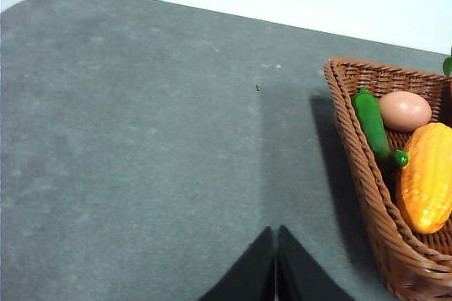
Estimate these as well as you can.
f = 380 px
Weighing the green vegetable @ [366, 116] against the corn, the one closer to the hand is the corn.
Right now, the egg is 33 centimeters from the gripper tips.
